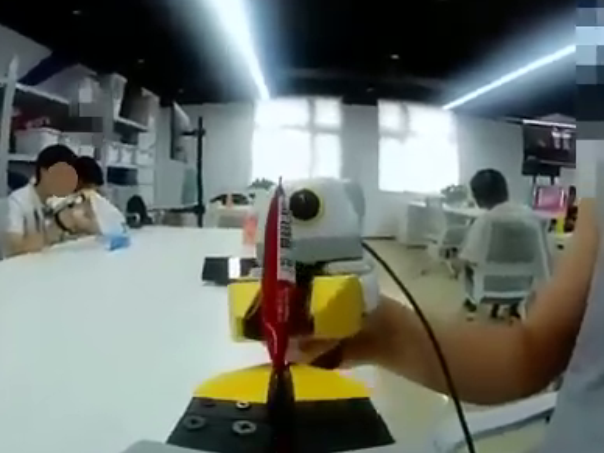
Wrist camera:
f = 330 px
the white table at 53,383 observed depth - 0.32 m
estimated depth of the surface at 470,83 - 4.04 m
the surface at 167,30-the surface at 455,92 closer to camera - The surface at 167,30
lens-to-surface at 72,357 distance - 0.40 m
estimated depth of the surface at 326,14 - 2.71 m
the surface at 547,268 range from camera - 1.32 m
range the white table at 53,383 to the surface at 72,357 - 0.08 m
